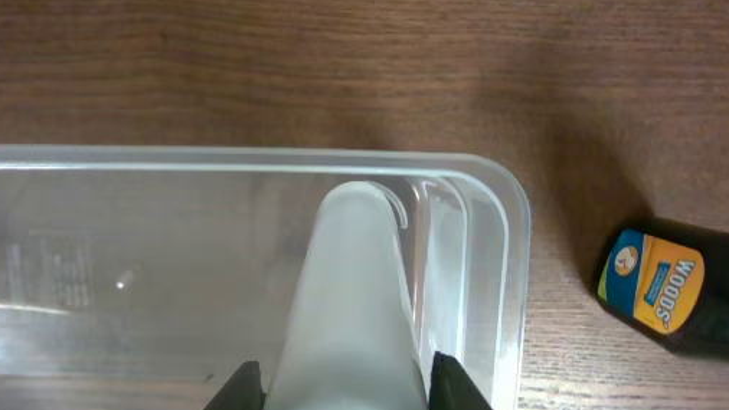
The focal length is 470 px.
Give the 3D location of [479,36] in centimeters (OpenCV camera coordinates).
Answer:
(5.3, -7.9, 22.7)

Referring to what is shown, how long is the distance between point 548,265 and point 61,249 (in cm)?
25.0

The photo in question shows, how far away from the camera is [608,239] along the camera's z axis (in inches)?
9.69

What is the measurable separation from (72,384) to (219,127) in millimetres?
162

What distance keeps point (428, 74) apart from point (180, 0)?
12.2 cm

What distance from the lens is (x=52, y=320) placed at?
23.1cm

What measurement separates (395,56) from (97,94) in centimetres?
14.5

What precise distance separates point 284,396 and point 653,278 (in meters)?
0.179

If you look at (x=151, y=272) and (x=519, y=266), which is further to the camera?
(x=519, y=266)

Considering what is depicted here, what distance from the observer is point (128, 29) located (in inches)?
8.45

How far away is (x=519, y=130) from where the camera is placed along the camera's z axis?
23.4 centimetres

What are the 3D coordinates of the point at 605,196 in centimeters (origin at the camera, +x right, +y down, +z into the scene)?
(11.9, -0.4, 24.3)

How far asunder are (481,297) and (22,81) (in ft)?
0.842

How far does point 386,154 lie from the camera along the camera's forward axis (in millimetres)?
231

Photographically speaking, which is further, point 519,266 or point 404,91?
point 519,266

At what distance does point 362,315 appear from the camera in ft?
0.359

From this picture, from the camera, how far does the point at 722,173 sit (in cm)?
24.6

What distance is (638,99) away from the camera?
23.7 centimetres

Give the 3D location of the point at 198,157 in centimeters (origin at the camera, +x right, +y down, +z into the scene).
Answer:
(-8.2, -2.3, 22.5)

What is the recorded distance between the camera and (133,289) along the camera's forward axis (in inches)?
9.14
